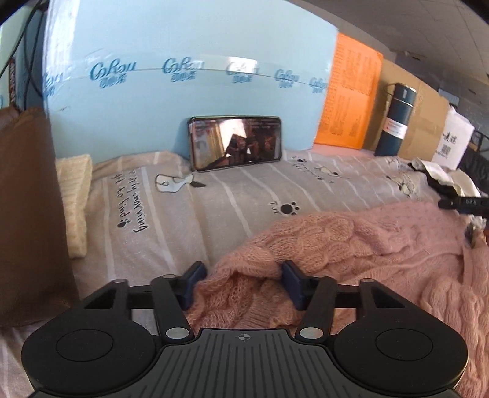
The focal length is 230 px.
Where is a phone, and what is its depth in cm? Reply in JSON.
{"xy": [221, 141], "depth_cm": 30.5}
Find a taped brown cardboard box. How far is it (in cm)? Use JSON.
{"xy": [427, 122], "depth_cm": 55.3}
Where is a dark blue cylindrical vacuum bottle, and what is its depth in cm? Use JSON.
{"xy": [394, 129], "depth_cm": 47.4}
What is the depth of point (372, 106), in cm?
49.5
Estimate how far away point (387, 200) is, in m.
0.30
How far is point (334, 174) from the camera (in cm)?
35.1
